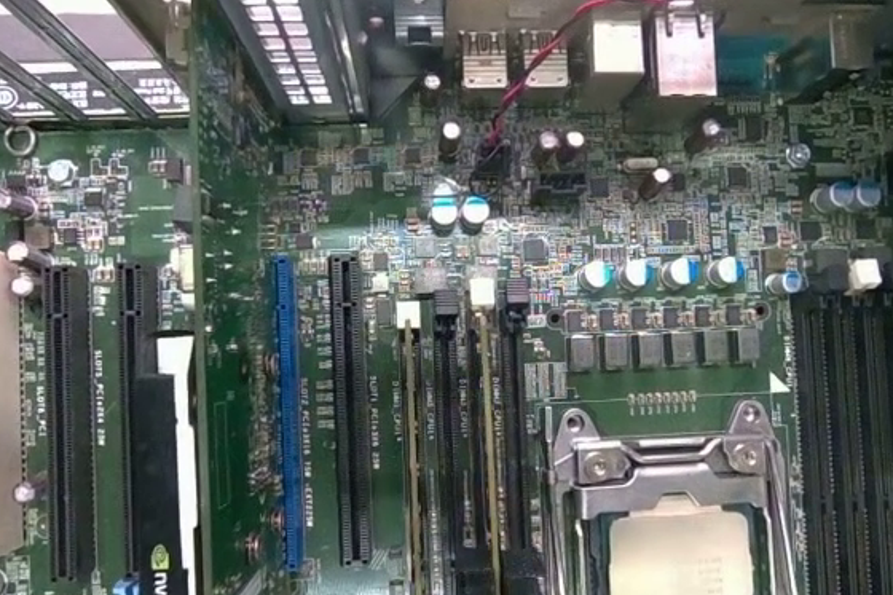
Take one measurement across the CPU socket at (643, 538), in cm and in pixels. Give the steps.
Actual size ~ 7.6 cm
Edges: (547, 542), (792, 532)
Size in the image = sqrt((792 - 547)**2 + (542 - 532)**2) = 245 px
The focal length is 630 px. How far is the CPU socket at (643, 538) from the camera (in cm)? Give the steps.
Distance = focal length * actual size / size in the image = 630 * 7.6 / 245 = 19.5 cm
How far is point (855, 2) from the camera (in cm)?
17.4
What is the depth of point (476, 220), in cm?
18.7
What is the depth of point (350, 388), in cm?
18.8
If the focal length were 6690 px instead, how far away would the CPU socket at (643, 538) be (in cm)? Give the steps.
Distance = focal length * actual size / size in the image = 6690 * 7.6 / 245 = 207.5 cm
